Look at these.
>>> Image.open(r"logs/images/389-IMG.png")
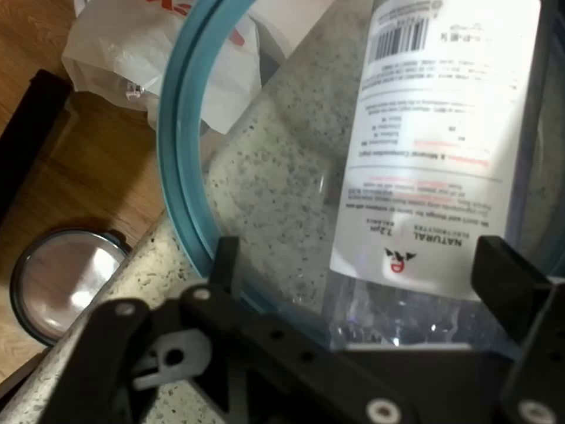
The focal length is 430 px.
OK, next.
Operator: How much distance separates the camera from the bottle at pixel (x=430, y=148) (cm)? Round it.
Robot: 17
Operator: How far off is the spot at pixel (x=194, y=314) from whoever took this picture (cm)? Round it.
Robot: 11
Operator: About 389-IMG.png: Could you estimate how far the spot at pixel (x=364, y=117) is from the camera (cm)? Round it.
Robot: 20
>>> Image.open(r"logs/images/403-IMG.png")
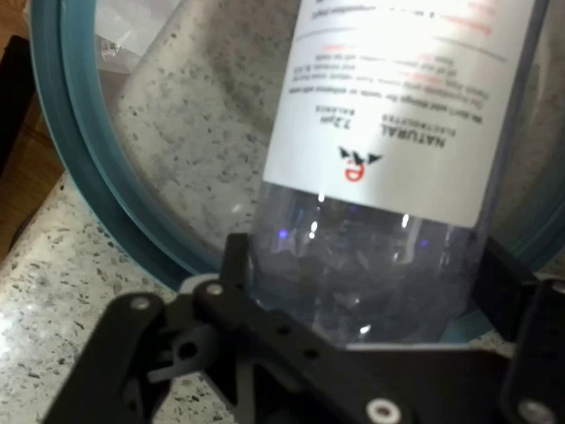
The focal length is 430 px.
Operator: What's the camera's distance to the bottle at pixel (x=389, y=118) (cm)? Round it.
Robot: 12
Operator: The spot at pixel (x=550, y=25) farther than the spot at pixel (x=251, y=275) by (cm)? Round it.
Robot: 6
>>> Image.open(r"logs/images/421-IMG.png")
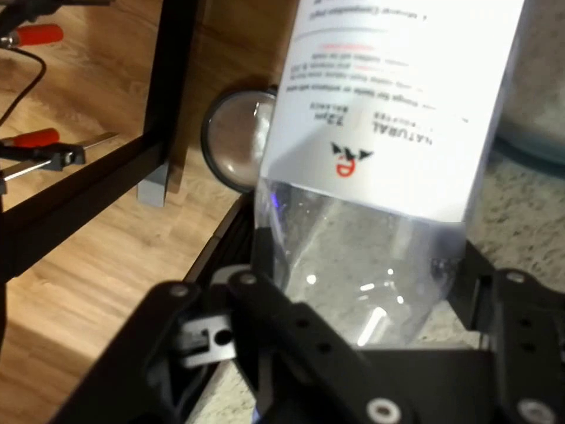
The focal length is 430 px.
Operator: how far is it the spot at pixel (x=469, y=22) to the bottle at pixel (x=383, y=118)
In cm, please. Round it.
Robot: 4
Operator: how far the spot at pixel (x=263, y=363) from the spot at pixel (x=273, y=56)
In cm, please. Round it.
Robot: 110
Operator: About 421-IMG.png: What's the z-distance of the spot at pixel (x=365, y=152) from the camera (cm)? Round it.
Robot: 13
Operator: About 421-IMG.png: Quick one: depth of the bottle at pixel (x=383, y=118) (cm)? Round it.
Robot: 13
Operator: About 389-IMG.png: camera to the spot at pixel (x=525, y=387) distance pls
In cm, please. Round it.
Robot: 7
